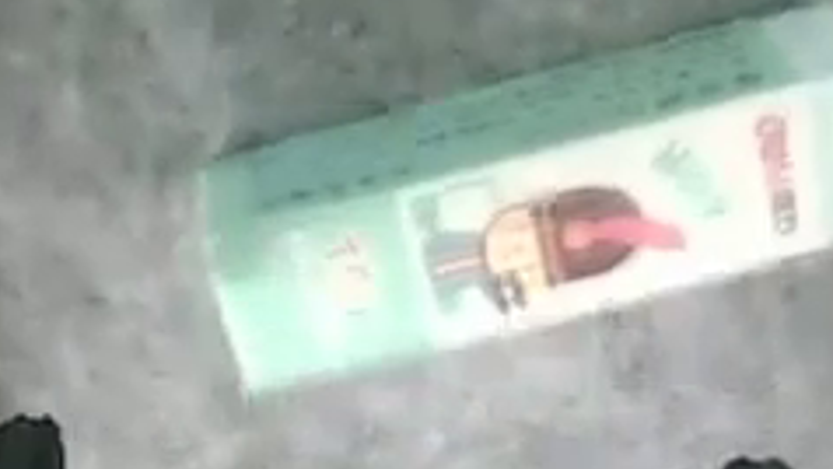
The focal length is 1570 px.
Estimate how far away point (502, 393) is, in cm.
15.9
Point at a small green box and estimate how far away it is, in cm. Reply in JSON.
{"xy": [705, 155], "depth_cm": 13.6}
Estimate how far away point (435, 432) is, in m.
0.16
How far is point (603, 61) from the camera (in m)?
0.14
